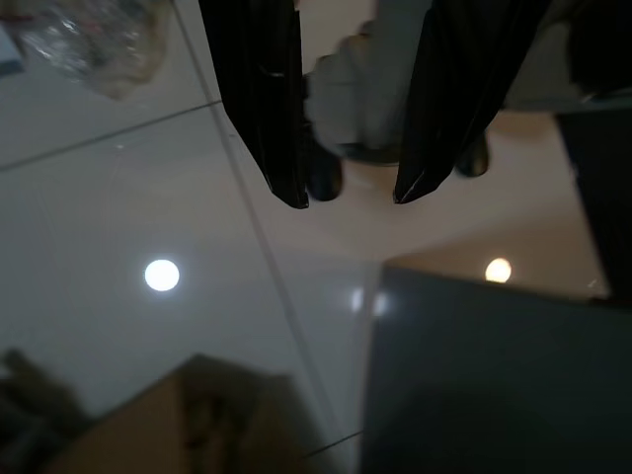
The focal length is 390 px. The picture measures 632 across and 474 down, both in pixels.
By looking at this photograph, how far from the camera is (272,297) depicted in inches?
25.55

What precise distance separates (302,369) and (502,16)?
0.65m

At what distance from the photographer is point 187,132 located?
0.60 metres

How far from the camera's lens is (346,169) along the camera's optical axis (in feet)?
2.13

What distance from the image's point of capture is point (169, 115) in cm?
59.4

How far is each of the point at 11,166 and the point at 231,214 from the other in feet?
1.05

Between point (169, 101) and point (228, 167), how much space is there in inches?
5.12

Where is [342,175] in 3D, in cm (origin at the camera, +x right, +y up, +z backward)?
(4.2, 11.3, -64.7)

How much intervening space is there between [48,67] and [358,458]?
792 millimetres

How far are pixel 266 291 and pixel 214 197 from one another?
175mm

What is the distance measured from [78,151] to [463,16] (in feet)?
2.08

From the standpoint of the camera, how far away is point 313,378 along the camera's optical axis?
0.67 meters

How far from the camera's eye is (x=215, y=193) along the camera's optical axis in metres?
0.62

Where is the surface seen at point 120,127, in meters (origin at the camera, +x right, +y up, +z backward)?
(-0.291, 0.173, -0.579)

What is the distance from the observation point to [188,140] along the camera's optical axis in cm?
60.6

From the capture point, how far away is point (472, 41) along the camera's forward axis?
2.75 inches

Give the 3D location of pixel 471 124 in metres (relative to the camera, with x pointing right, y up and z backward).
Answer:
(0.033, 0.025, -0.082)

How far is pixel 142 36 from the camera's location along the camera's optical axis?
56.0 cm
